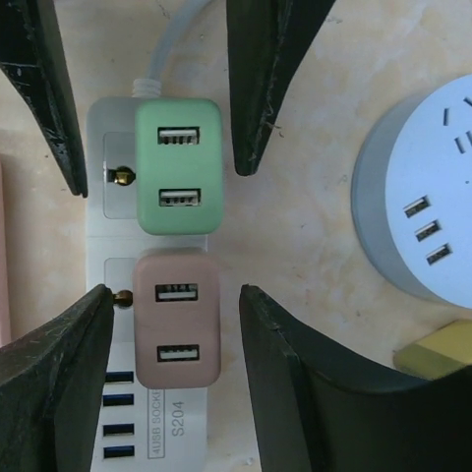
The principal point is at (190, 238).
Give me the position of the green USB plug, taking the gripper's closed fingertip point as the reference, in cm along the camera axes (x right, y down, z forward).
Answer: (0.1, -4.0, -2.6)
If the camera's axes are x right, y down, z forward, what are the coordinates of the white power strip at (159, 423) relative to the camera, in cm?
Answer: (-1.2, 7.6, 17.4)
